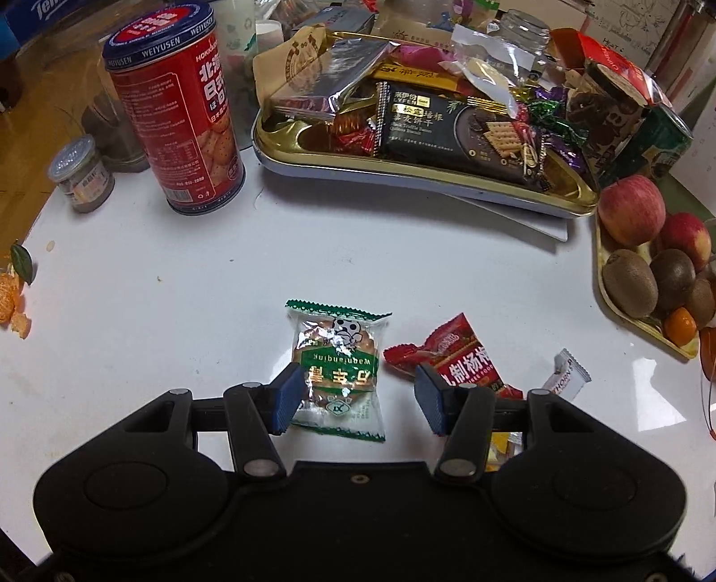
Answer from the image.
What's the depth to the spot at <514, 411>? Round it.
0.09 meters
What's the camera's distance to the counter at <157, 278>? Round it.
0.22 meters
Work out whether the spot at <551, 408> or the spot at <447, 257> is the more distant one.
The spot at <447, 257>
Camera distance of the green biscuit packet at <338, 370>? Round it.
0.18 meters
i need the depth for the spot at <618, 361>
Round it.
0.23 meters
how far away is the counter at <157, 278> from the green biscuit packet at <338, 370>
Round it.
0.16 meters
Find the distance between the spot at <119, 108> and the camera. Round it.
0.20 meters
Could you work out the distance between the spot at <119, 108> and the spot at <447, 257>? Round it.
0.31 meters
